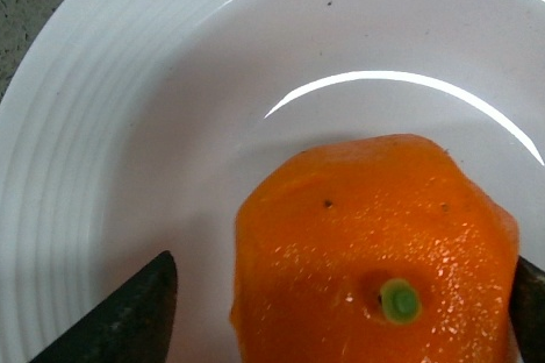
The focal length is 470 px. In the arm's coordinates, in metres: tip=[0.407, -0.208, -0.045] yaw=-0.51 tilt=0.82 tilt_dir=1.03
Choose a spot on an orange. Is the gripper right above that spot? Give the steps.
Orange: pixel (375, 297)
Where the gripper would land: (340, 270)
Error right in the image ≈ 0.005 m
Error up in the image ≈ -0.006 m
Image right, in the arm's axes = (cos(yaw), sin(yaw)) = (cos(-0.51), sin(-0.51)) = (0.873, -0.488)
Image up, in the arm's axes = (-sin(yaw), cos(yaw)) = (0.488, 0.873)
Move = error right × image right + error up × image up = 0.005 × (0.873, -0.488) + (-0.006) × (0.488, 0.873) = (0.001, -0.008) m
Target = tip + move = (0.407, -0.208) + (0.001, -0.008) = (0.408, -0.216) m
Distance to move = √(0.001² + (-0.008)²) = 0.008 m
Lined up (within 0.02 m)? 0.008 < 0.02, so yes
